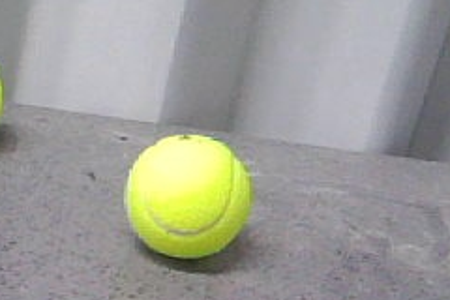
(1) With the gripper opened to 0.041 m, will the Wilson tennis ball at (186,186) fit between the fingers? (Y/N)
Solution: N.
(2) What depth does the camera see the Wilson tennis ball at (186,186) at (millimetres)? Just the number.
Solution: 471
